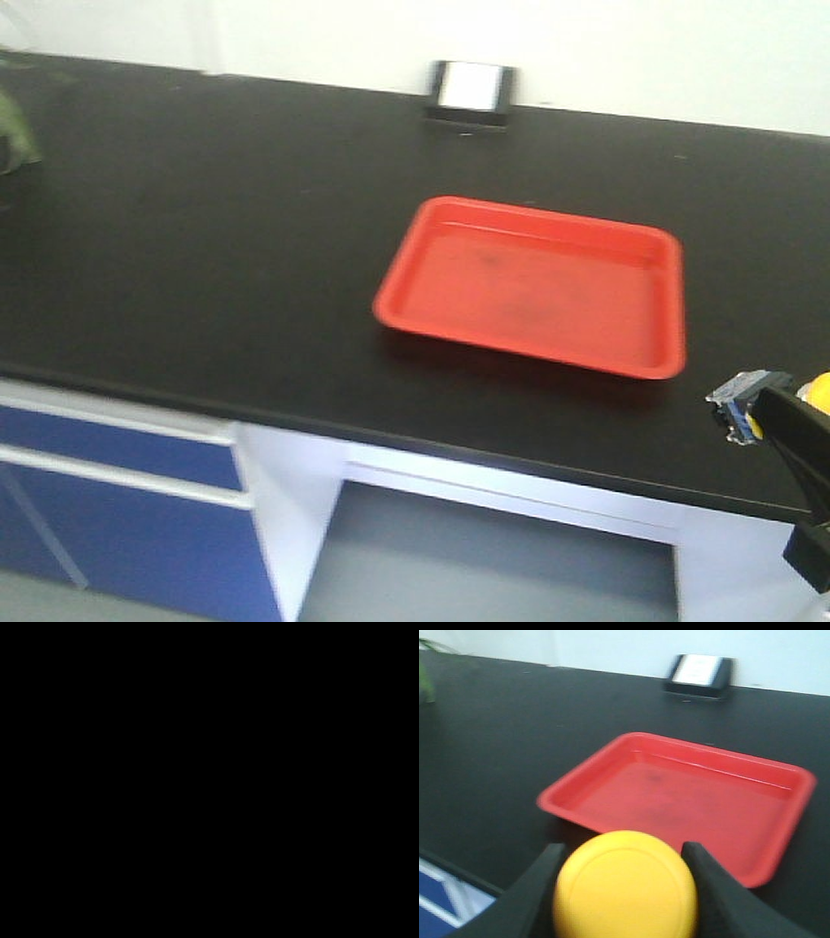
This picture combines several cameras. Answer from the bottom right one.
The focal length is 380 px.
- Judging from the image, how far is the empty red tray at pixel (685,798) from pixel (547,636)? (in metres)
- 0.854 m
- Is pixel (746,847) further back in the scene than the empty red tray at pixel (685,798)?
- no
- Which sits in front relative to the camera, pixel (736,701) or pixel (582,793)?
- pixel (582,793)
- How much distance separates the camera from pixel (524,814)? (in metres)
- 0.573 m
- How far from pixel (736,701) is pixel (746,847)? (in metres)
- 0.491 m
